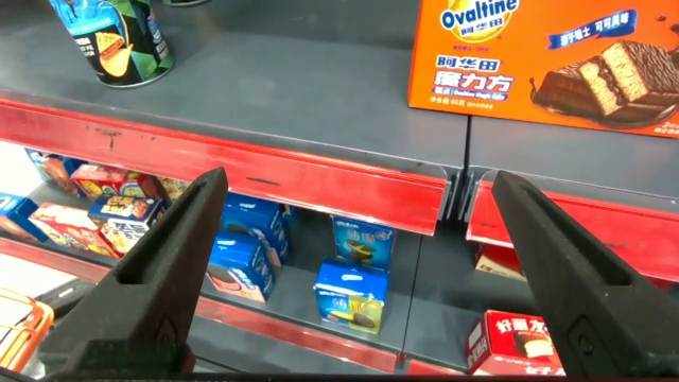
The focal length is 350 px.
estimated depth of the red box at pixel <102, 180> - 64.5 cm
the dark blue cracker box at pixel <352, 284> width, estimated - 10.0 cm
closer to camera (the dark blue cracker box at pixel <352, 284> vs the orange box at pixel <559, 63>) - The orange box
